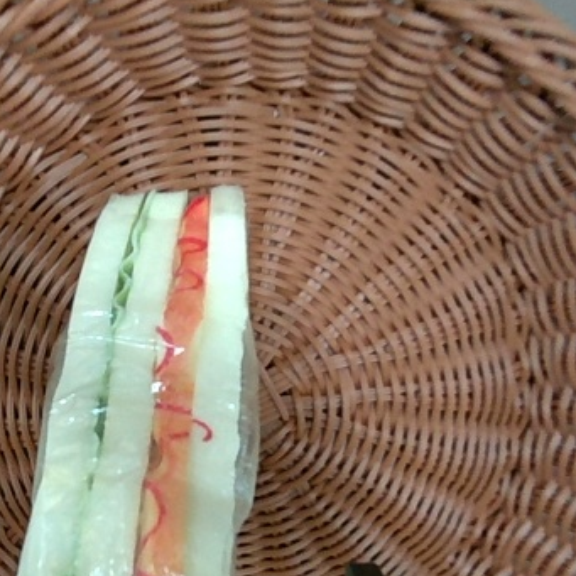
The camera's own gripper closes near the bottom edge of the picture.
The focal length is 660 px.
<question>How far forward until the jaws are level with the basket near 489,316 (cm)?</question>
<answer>Around 8.0 cm</answer>
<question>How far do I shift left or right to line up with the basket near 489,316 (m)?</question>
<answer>0.114 m to the right</answer>
